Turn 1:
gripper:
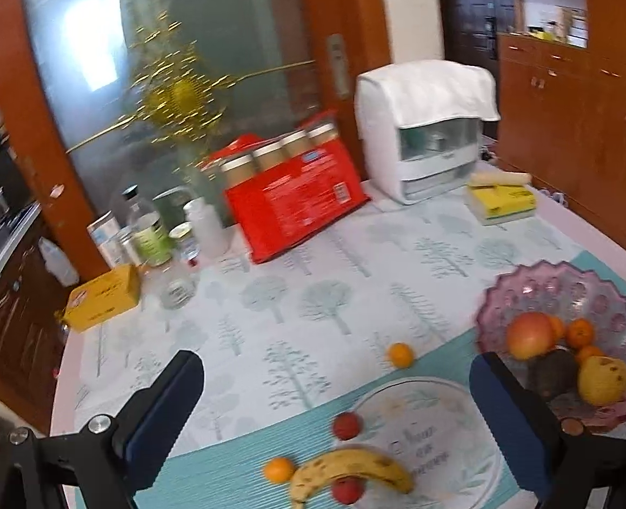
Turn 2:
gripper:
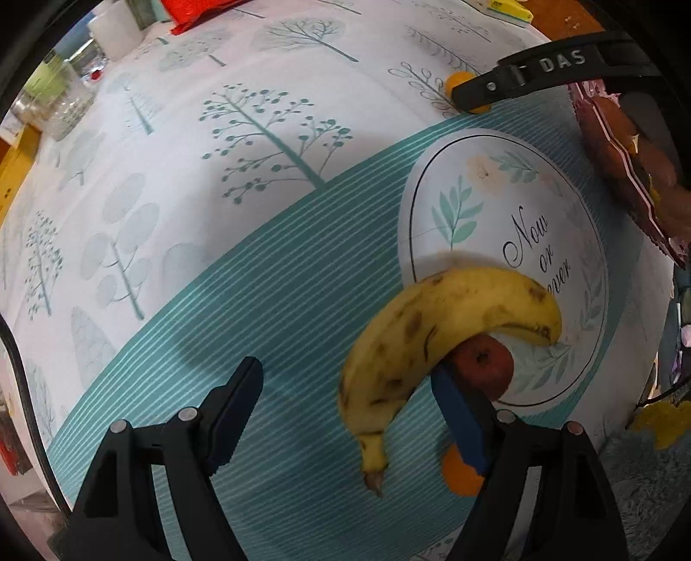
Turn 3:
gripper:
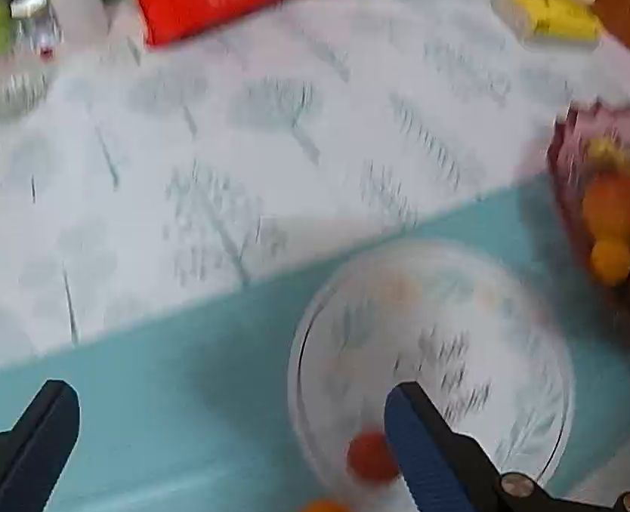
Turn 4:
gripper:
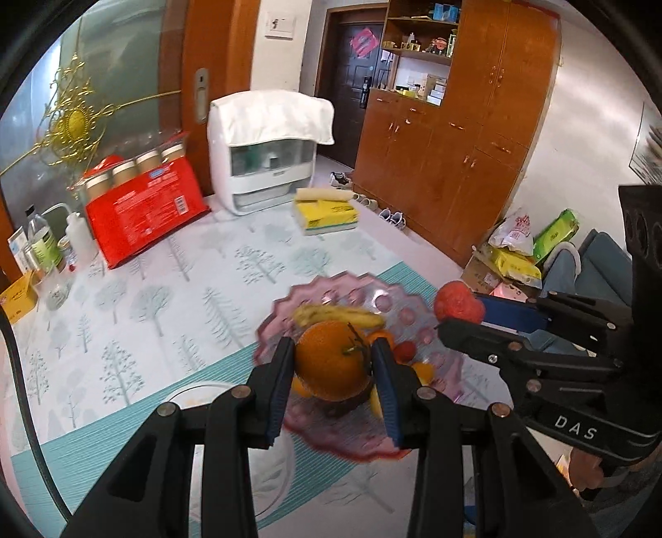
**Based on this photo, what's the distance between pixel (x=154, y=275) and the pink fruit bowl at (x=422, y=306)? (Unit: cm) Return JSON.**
{"result_cm": 49.8}

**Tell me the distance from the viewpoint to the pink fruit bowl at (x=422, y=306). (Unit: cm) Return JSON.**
{"result_cm": 37.4}

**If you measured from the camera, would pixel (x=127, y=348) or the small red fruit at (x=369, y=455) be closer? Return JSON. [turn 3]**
{"result": "small red fruit at (x=369, y=455)"}

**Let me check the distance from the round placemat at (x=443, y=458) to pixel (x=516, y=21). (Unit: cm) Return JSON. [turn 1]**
{"result_cm": 271.5}

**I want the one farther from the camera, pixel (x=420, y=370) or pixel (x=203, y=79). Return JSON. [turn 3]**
{"result": "pixel (x=203, y=79)"}

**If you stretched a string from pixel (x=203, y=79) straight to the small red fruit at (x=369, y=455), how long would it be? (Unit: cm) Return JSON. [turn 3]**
{"result_cm": 38.1}

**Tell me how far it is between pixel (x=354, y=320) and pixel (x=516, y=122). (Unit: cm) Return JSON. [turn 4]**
{"result_cm": 166.7}

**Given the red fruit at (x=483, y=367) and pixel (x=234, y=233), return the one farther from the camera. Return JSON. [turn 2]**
{"result": "pixel (x=234, y=233)"}

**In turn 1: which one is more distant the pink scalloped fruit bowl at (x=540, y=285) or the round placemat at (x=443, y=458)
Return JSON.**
{"result": "pink scalloped fruit bowl"}

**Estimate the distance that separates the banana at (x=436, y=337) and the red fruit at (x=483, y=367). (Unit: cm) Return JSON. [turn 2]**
{"result_cm": 2.8}

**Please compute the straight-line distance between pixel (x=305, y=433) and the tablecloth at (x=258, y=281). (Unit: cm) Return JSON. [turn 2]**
{"result_cm": 8.0}

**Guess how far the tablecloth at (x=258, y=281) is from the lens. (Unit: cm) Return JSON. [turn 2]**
{"result_cm": 12.7}

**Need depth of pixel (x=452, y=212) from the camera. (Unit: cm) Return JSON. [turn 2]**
{"result_cm": 13.9}

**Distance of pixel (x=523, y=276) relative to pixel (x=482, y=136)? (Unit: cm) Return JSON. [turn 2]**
{"result_cm": 11.5}

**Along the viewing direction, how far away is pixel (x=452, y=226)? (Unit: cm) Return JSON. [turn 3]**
{"result_cm": 35.4}

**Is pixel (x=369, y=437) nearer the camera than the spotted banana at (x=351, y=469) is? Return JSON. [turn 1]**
{"result": false}

